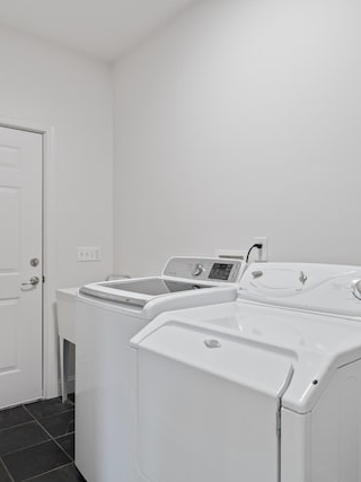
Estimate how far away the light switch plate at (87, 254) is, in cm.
292.4
